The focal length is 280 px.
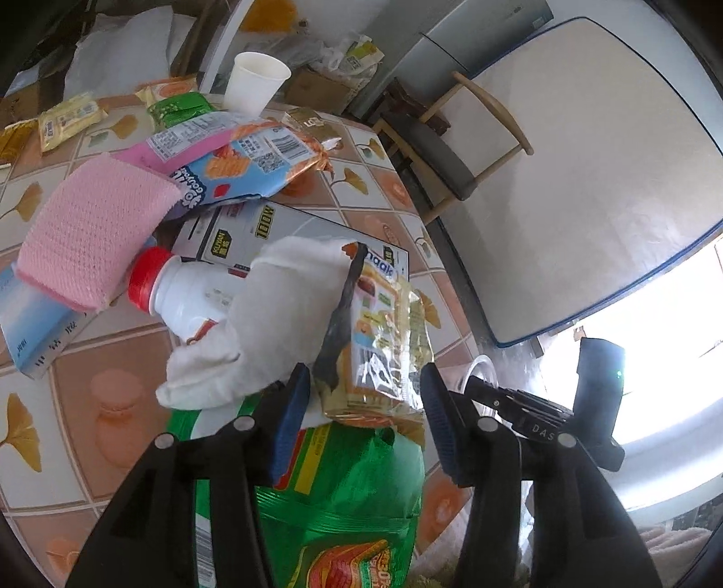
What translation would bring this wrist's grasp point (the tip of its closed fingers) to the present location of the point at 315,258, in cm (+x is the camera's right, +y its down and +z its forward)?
(-2.4, -5.9, 1.2)

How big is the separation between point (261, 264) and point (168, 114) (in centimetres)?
22.7

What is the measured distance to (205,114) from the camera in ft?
0.645

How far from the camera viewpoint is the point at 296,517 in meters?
0.097

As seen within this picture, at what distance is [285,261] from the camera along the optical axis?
0.137 meters

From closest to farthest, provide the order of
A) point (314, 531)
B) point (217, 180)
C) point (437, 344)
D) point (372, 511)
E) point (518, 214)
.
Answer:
1. point (314, 531)
2. point (372, 511)
3. point (217, 180)
4. point (437, 344)
5. point (518, 214)

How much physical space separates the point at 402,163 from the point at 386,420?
1564 mm

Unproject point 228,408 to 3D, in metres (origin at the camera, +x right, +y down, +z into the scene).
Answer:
(-0.065, 0.050, 0.118)

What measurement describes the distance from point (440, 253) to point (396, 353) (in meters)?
1.332

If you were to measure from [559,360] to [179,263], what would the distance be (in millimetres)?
2739

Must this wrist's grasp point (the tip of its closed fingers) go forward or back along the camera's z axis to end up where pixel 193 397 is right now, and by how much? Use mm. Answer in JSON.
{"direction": "back", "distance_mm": 21}

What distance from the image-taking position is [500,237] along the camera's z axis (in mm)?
1251

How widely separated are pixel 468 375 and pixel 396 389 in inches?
5.24

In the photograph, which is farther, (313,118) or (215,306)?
(313,118)

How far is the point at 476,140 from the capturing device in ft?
4.121

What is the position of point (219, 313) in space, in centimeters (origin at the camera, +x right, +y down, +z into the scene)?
(-7.2, 0.4, 12.7)

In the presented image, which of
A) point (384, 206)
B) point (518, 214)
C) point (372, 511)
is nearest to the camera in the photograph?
point (372, 511)

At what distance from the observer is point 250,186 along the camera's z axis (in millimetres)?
194

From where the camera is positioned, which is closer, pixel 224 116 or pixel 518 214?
pixel 224 116

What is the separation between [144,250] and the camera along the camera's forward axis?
0.124 meters

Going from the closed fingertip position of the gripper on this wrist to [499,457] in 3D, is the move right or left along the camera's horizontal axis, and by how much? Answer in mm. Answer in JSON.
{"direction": "right", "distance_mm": 37}

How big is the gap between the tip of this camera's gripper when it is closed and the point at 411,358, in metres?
0.028

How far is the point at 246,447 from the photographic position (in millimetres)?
68

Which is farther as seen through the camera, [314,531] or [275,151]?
[275,151]

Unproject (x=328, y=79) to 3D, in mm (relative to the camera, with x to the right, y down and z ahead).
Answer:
(-161, -1074, 1001)

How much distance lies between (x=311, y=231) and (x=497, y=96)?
1.630 meters

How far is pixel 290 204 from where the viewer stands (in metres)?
0.262
